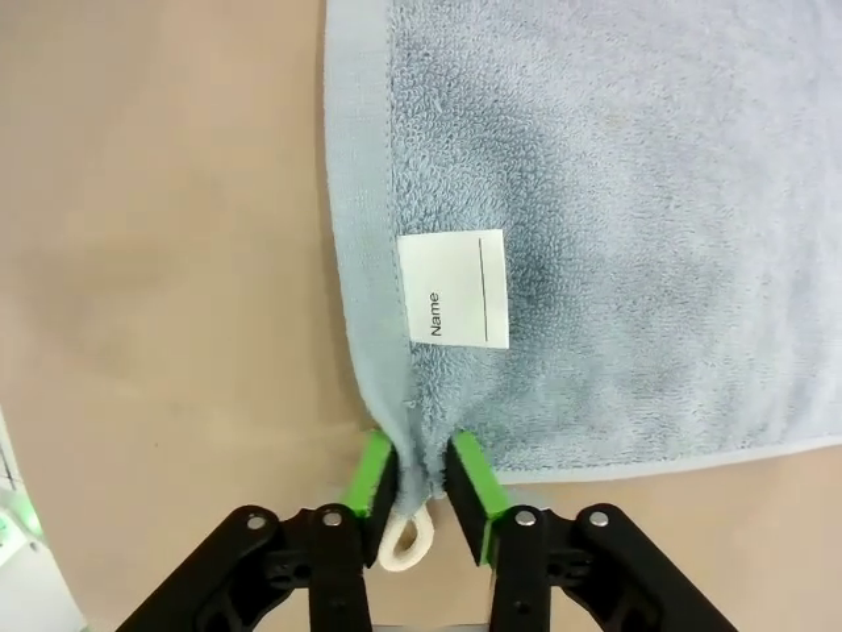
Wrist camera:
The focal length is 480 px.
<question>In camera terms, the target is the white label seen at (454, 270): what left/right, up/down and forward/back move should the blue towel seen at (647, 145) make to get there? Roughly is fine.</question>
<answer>left: 6 centimeters, down: 4 centimeters and forward: 1 centimeter</answer>
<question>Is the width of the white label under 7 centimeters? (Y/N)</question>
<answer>Y</answer>
